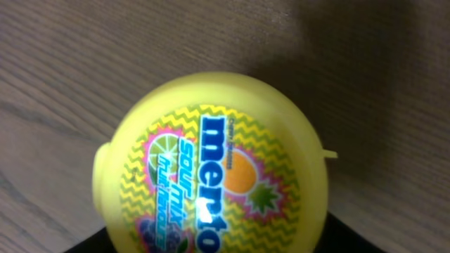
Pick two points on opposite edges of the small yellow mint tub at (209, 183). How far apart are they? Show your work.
Real span ≈ 7.0 cm
Edges: (94, 162), (324, 162)
Span in the image = 324 - 94 = 230 px
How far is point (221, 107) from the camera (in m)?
0.062
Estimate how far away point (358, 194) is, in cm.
12.8
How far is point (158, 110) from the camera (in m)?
0.064
